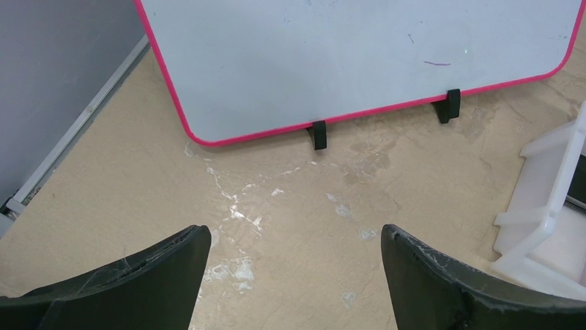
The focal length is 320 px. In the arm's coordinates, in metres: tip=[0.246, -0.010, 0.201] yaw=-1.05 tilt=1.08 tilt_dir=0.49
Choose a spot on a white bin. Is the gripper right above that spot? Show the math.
White bin: at (539, 229)
Going straight down, the gripper lands at: (292, 246)
Gap right in the image ≈ 0.215 m
Gap up in the image ≈ 0.013 m
Image right, in the arm's axes = (cos(yaw), sin(yaw)) = (cos(-1.05), sin(-1.05)) = (0.498, -0.867)
Image up, in the arm's axes = (-sin(yaw), cos(yaw)) = (0.867, 0.498)
Move = gap right × image right + gap up × image up = 0.215 × (0.498, -0.867) + 0.013 × (0.867, 0.498) = (0.118, -0.180) m
Target = tip + move = (0.246, -0.010) + (0.118, -0.180) = (0.364, -0.190) m
Length of the move = √(0.118² + (-0.180)²) = 0.215 m
Lined up (within 0.02 m)? 0.215 ≥ 0.02, so no
